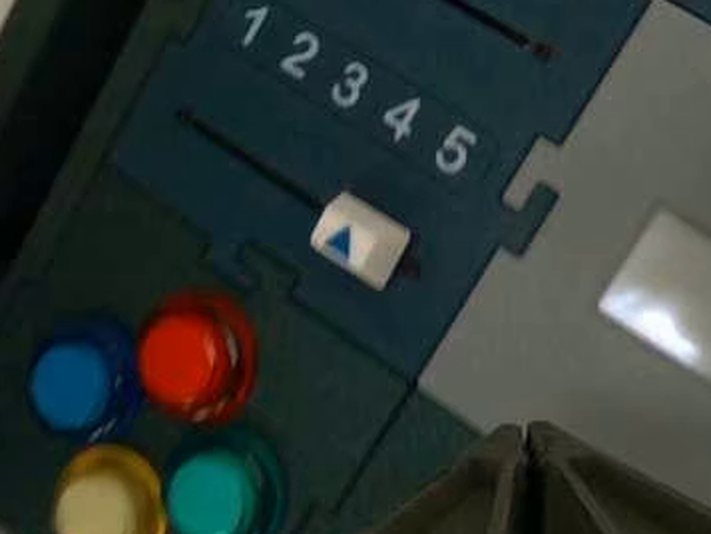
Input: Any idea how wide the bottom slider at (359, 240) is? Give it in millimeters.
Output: 19 millimeters
